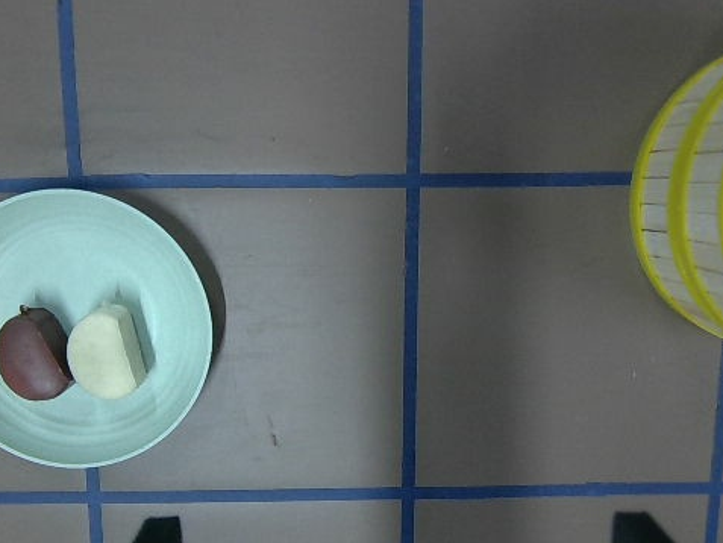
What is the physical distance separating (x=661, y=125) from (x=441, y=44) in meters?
0.16

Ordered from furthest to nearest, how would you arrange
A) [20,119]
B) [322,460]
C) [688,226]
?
[322,460], [20,119], [688,226]

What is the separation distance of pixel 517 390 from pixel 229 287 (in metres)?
0.23

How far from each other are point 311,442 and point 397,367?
88 millimetres

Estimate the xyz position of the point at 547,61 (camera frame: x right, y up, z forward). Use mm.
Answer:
(132, 149, 502)

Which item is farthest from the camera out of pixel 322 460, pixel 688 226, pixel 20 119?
pixel 322 460

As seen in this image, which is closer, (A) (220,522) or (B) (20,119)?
(B) (20,119)

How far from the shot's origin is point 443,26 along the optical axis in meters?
0.49

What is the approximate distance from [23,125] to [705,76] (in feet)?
1.53

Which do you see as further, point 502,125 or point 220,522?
point 220,522

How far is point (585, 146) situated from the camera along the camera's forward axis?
0.51 metres

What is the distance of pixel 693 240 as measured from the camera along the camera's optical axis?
1.451ft

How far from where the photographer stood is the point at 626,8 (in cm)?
49.9

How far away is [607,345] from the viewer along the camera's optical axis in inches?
21.03

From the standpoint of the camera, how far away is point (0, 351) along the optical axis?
0.47m

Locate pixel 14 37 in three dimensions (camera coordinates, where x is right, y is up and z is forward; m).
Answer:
(-0.241, 0.163, 0.481)

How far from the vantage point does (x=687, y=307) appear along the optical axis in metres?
0.49

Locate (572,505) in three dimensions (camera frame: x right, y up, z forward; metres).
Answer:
(0.164, -0.183, 0.551)

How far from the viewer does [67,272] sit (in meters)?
0.50

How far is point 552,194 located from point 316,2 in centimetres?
21.7

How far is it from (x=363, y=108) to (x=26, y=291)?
0.28 m

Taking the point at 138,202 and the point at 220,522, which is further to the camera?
the point at 220,522

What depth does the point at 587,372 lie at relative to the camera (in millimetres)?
536
